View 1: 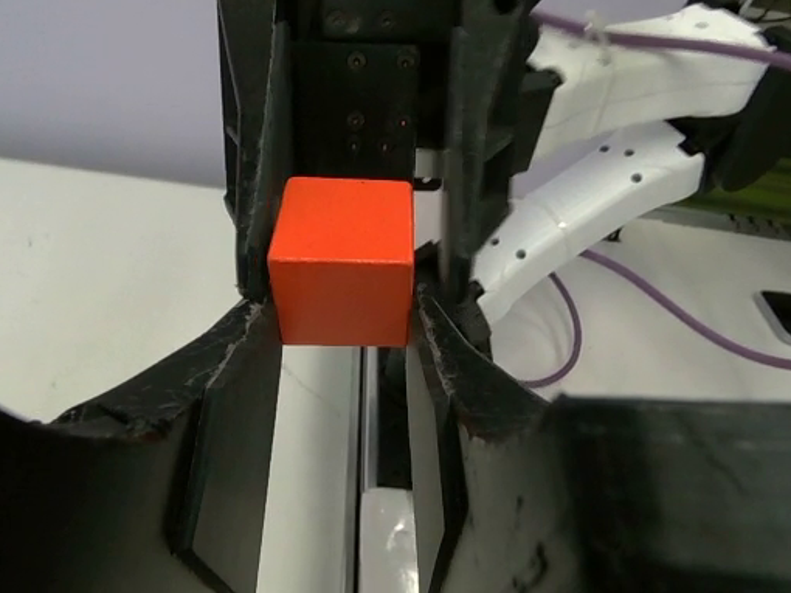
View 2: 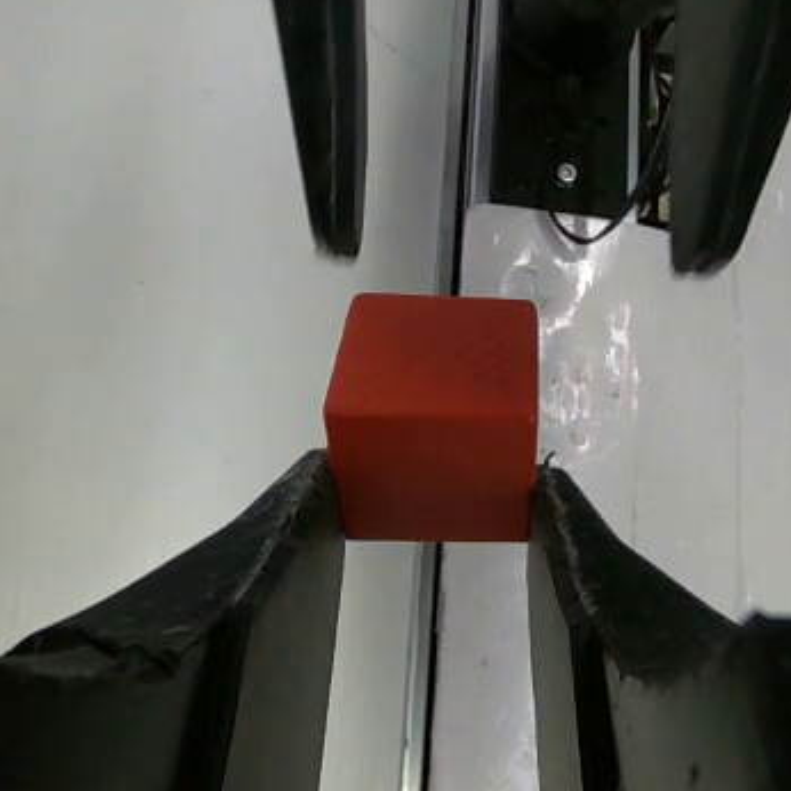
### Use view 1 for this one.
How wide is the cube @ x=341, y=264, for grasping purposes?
That'd be about 3.0 centimetres.

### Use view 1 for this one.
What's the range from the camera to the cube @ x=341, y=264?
Maybe 12.7 centimetres.

